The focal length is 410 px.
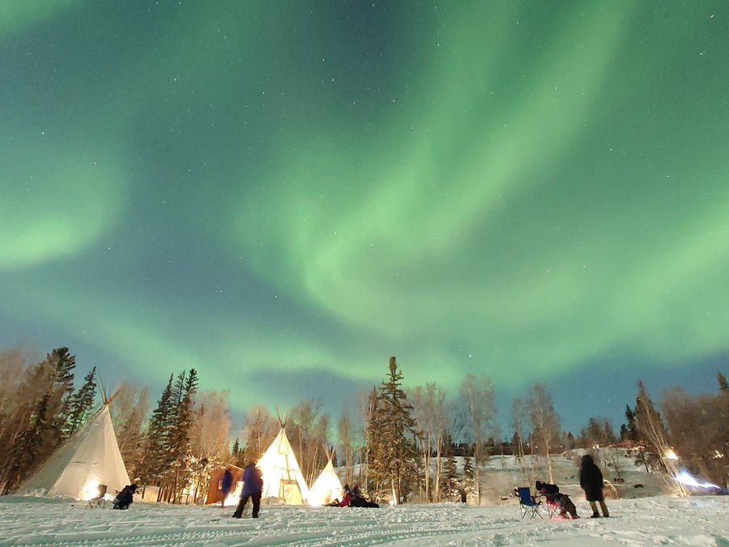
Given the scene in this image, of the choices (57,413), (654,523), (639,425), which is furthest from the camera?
(639,425)

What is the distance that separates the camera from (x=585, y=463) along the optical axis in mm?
10655

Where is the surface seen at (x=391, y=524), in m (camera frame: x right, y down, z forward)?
(0.58, 5.11, 8.30)

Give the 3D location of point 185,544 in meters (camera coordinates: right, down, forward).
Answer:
(-2.17, 3.32, 5.10)

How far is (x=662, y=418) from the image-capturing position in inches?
1822

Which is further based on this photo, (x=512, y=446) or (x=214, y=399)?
(x=512, y=446)

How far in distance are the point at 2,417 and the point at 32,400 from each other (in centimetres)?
180

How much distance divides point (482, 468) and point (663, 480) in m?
22.0

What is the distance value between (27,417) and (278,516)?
30325 mm

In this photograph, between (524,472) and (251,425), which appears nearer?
(524,472)

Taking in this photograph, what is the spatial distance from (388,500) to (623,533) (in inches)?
1297

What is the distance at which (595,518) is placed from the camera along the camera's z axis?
31.2 ft

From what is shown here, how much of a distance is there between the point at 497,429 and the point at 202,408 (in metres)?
33.1

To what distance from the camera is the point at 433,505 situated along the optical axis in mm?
19420

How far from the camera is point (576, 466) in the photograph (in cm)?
5791

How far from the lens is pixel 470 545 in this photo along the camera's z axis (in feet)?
16.0

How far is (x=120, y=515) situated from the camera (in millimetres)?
9117

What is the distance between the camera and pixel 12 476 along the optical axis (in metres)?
31.1

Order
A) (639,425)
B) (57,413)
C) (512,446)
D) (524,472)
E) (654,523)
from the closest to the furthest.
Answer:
(654,523) < (57,413) < (524,472) < (639,425) < (512,446)

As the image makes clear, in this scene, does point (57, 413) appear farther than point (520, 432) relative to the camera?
No

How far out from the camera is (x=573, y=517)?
389 inches

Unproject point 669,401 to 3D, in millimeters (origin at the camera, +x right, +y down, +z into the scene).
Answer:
(33568, 14098, 43547)

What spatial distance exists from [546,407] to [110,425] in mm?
39329
